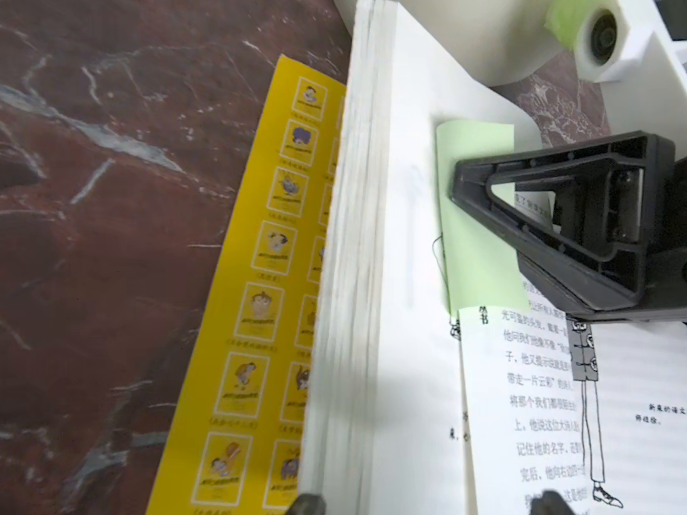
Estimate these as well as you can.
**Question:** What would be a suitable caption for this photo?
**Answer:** A black gripper finger reaches over the pages of an open book on a tabletop.

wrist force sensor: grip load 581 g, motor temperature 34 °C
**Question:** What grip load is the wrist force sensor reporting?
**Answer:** The reported grip load is 581 g.

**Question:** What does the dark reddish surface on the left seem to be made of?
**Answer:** Marble or marble-look stone

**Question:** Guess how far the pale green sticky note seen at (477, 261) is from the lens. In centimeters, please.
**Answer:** ~15.0 centimetres.

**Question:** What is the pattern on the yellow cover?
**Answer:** It has rows of small framed pictures with tiny captions beneath them.

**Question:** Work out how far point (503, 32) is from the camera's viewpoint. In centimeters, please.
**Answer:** ~21.1 centimetres.

